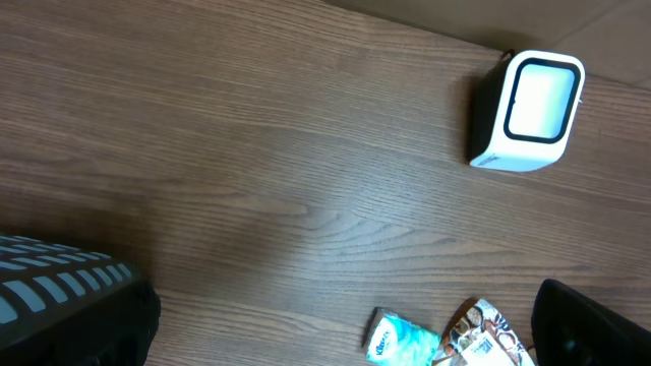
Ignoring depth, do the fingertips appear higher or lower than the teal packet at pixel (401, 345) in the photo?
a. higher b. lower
a
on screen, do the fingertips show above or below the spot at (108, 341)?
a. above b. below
a
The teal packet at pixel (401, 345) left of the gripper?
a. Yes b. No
b
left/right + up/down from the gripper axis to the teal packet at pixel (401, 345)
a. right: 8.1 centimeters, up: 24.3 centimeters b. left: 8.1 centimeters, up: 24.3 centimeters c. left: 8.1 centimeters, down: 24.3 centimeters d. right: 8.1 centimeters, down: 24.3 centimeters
d
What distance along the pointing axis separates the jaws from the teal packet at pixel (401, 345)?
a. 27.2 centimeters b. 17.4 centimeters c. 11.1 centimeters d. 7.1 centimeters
b
